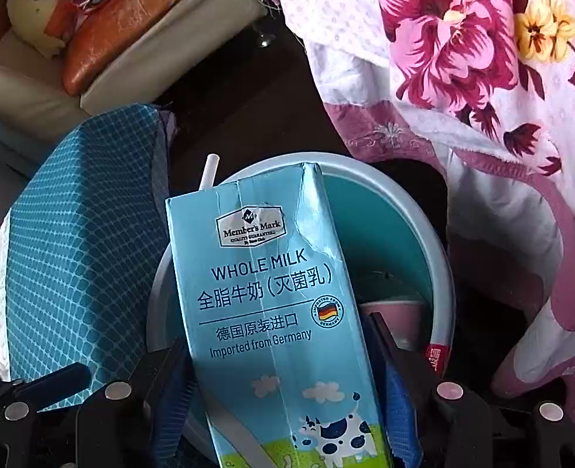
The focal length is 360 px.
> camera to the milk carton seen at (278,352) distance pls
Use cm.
About 10 centimeters.
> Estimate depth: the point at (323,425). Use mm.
About 92 millimeters from the camera.
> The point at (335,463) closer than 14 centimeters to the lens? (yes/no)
yes
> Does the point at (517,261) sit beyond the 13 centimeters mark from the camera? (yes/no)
yes
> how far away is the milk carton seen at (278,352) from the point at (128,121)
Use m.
About 0.45 meters, straight-line.
